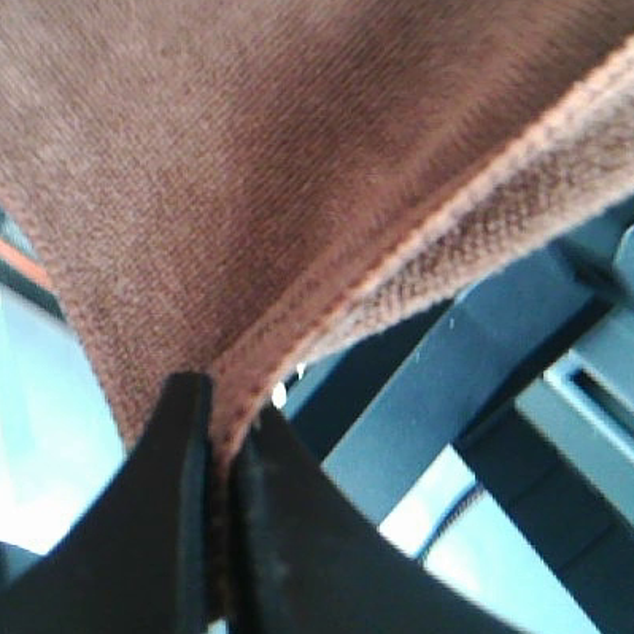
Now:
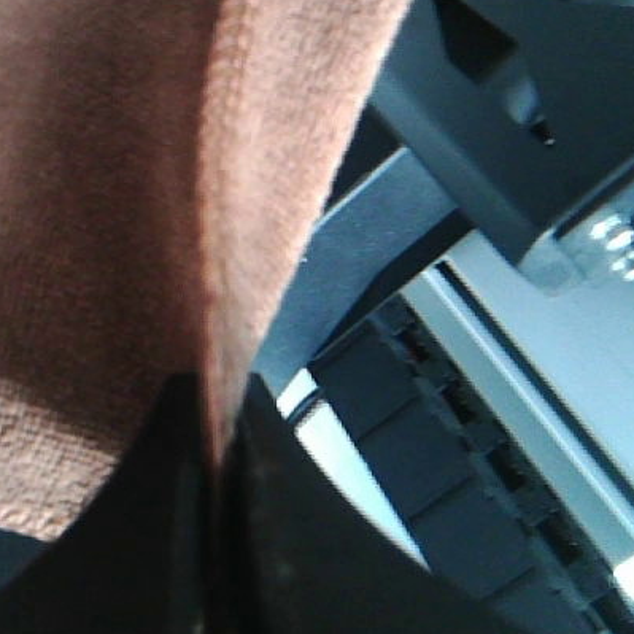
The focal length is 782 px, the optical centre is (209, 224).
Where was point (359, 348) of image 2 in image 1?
[507, 427]
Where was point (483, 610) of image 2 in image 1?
on the gripper
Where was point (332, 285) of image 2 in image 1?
[479, 358]
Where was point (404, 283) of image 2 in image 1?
[542, 370]
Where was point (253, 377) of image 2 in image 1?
on the gripper
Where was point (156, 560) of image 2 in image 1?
on the gripper
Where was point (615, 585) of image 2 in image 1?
out of view
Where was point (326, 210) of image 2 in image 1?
[471, 280]
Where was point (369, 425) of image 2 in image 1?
[519, 489]
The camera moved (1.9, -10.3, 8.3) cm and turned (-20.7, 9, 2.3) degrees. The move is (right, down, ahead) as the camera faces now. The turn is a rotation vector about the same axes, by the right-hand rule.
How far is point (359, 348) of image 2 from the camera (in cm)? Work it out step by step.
Same point in image 1: (507, 427)
Lens distortion: small
Without the rotation = (507, 427) rotated by (20.7, -9, -2.3) degrees = (369, 128)
Shift in y = 128 − 348 = -220 px
Pixels from centre = 128 − 224 = -96 px
Depth = (focal length × move down − pixels from centre × move ahead) / shift = (782 × (-10.3) − (-96) × 8.3) / (-220) = (-8054.6 − (-796.8)) / (-220) = -7257.8 / (-220) = 33.0 cm
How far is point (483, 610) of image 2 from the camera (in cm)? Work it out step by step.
Same point in image 1: it moves with the camera, so can't triangulate
Depth ≈ 6.3 cm
